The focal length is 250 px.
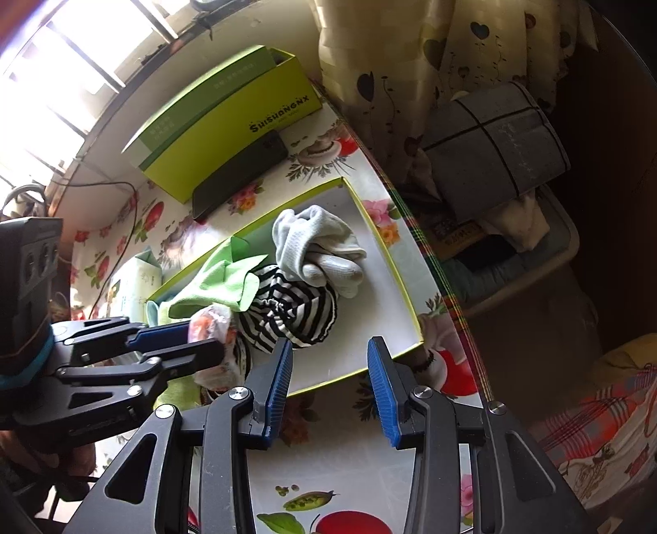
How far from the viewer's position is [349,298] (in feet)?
0.62

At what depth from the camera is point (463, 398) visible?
147mm

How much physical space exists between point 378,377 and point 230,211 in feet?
0.91

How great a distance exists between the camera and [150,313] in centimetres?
24.5

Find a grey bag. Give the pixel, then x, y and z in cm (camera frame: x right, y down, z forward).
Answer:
(493, 144), at (31.1, -25.4, 35.0)

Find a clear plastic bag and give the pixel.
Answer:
[212,325]

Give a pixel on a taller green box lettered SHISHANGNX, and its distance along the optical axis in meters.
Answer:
(230, 136), 0.298 meters

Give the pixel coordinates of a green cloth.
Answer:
(222, 279)

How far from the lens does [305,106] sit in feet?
1.00

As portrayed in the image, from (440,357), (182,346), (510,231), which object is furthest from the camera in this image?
(510,231)

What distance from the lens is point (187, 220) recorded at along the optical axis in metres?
0.34

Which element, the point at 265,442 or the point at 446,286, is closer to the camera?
the point at 265,442

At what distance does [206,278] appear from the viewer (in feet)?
0.62

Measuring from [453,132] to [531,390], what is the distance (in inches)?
29.15

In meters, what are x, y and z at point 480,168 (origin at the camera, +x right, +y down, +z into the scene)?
(0.280, -0.204, 0.371)

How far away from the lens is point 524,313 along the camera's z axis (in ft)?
2.00

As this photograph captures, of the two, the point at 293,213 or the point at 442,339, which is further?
the point at 293,213

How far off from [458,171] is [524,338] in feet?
1.85

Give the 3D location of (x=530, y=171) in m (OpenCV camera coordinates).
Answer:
(0.394, -0.209, 0.339)

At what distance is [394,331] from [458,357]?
0.05m

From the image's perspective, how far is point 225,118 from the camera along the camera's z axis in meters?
0.27

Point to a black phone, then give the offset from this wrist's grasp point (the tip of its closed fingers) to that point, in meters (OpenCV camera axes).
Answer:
(242,177), offset (-0.114, -0.171, 0.171)

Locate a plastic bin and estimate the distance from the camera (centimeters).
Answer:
[534,271], 41.2 centimeters
